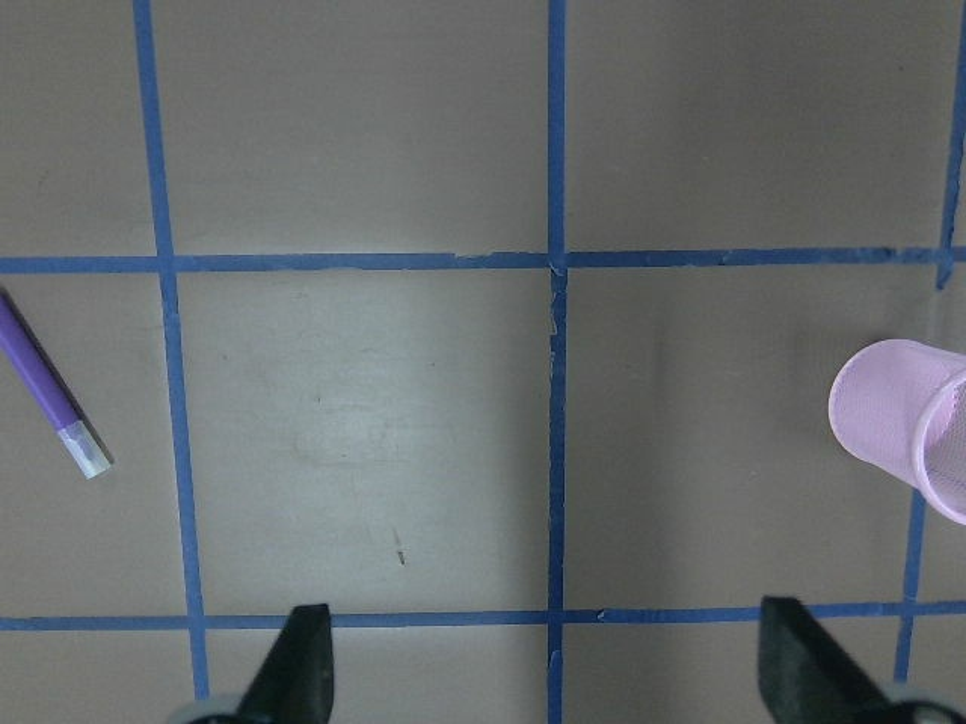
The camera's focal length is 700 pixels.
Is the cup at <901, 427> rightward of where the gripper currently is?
Yes
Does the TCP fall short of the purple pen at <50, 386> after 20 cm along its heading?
Yes
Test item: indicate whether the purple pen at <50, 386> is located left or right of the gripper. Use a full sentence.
The lateral correction needed for the purple pen at <50, 386> is to the left.
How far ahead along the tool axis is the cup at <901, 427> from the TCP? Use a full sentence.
Projected onto the approach axis, the distance from the fingertips to the cup at <901, 427> comes to 211 mm.
